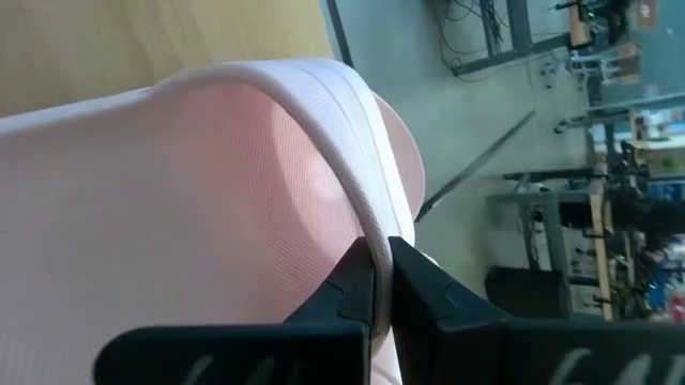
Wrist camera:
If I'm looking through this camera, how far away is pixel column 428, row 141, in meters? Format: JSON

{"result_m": 2.254}

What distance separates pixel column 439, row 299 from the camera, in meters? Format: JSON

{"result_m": 0.067}

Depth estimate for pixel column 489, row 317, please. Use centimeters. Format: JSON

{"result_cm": 6.1}

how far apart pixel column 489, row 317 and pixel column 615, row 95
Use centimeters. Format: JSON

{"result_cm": 601.4}

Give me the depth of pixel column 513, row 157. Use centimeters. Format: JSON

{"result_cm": 352.4}

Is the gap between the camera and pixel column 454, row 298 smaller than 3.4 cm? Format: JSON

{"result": false}

